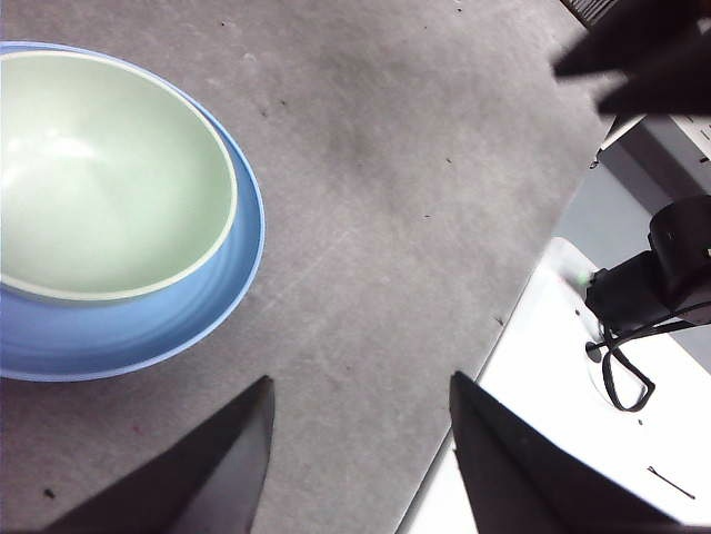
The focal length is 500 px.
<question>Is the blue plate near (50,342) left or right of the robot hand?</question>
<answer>left</answer>
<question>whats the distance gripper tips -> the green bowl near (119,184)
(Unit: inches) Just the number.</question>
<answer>9.2</answer>
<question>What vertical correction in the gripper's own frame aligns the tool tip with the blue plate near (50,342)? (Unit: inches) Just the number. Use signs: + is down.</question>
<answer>1.7</answer>
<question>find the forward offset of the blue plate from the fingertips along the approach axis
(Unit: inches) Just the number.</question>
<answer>3.9</answer>
